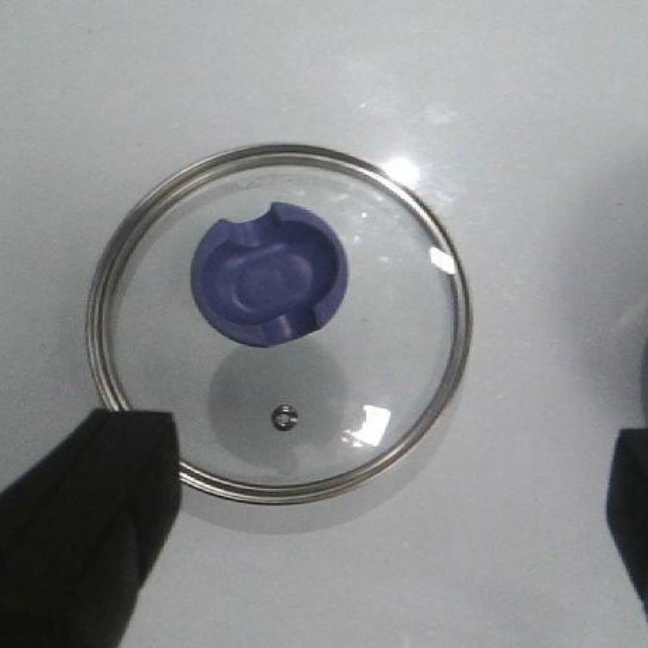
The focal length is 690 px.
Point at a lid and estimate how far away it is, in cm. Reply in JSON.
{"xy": [279, 303], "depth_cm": 26.6}
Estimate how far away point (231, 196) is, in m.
0.34
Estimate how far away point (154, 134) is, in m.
0.35
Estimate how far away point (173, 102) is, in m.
0.35
